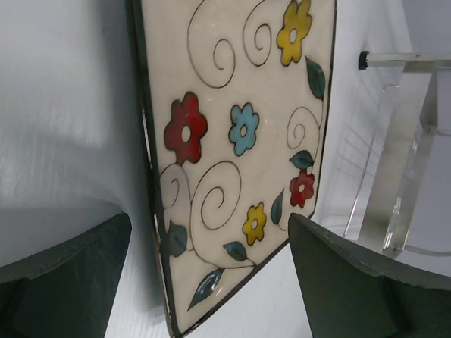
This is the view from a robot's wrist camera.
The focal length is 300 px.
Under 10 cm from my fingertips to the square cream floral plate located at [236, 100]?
Yes.
